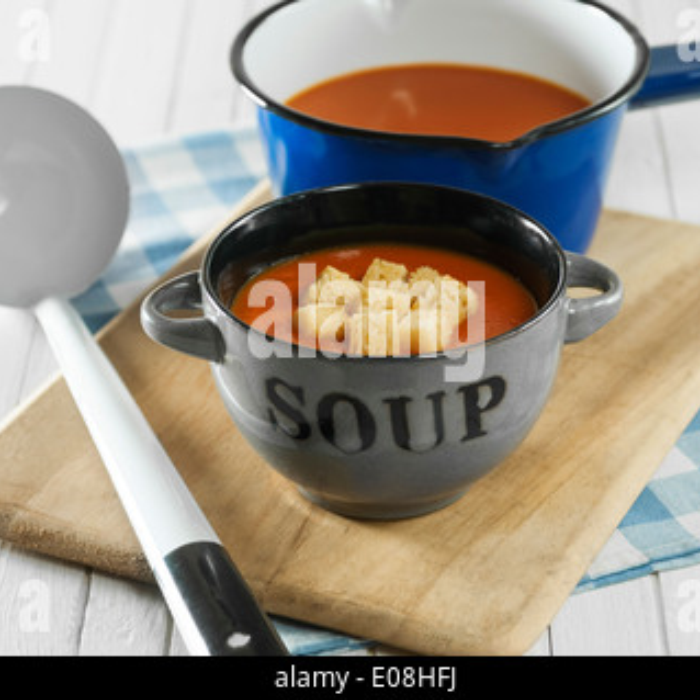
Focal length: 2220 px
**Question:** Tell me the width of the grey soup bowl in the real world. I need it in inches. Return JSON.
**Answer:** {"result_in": 5.8}

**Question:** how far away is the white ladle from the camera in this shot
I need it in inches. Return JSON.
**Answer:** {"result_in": 34.7}

